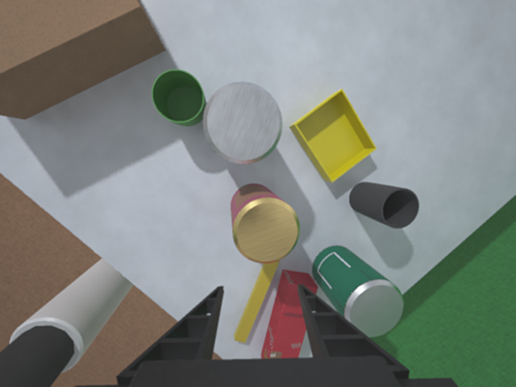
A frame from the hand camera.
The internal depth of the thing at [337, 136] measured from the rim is 2.4 cm.
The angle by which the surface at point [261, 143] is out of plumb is 90 deg.
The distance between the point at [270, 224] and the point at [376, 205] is 15.6 cm.
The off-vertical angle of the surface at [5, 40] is 90 deg.
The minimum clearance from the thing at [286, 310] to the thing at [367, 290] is 0.5 cm.
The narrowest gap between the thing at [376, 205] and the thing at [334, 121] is 3.6 cm.
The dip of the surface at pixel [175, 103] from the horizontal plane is 0 deg.
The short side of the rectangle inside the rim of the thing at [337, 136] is 7.5 cm.
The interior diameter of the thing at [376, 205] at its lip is 4.7 cm.
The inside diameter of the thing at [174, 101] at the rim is 5.3 cm.
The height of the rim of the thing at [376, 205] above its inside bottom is 6.8 cm.
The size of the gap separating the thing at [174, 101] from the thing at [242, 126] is 1.1 cm.
